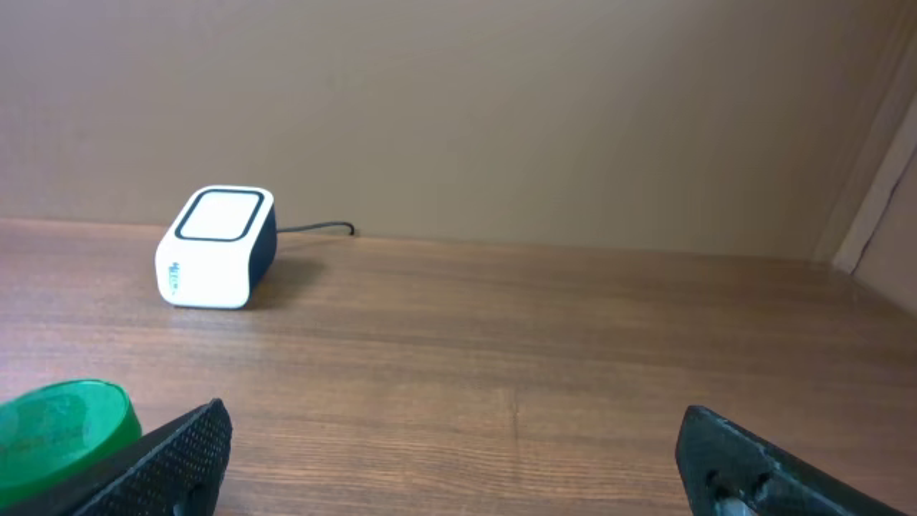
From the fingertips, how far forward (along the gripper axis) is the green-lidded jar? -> 8.9cm
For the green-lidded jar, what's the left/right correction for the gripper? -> Left by 18.0cm
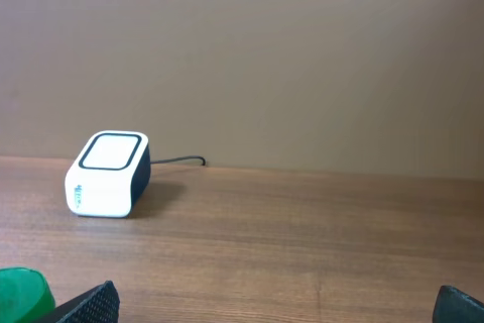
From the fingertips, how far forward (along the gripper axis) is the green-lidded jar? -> 8.9cm
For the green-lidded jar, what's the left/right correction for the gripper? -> Left by 18.0cm
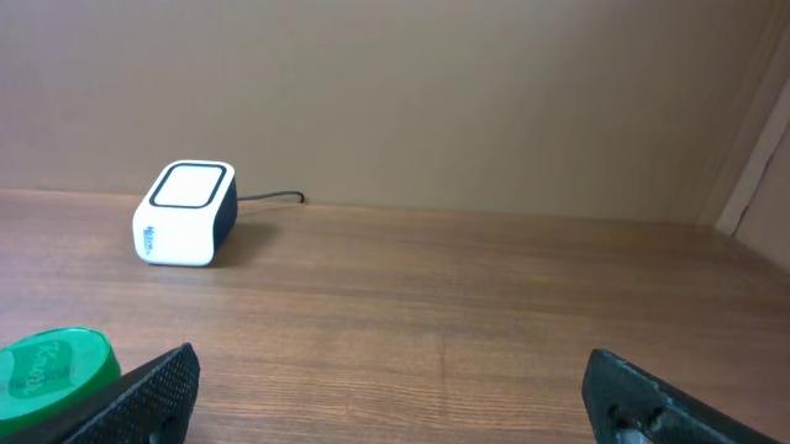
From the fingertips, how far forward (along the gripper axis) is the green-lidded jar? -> 8.9cm
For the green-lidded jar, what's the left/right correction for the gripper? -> Left by 18.0cm
